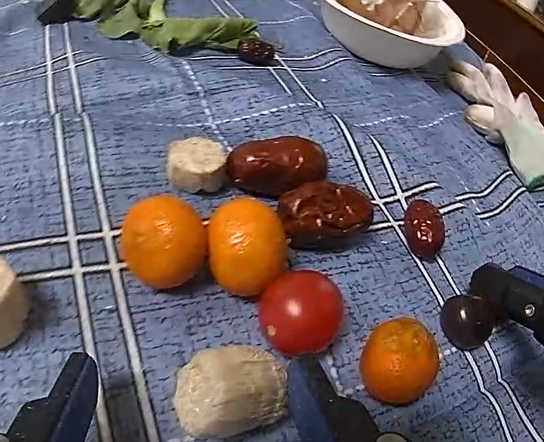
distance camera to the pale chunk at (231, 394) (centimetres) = 11
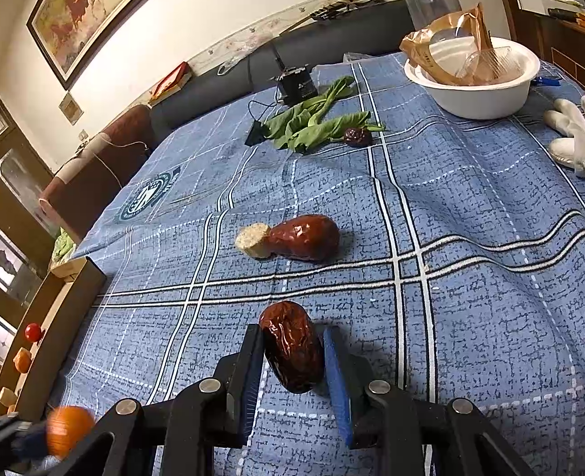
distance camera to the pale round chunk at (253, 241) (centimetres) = 19
